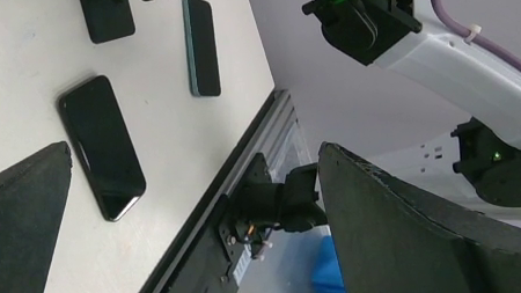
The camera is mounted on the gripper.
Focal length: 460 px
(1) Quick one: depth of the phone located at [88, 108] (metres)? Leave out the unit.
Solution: 0.458
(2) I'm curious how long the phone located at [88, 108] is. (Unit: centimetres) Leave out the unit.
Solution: 14.5
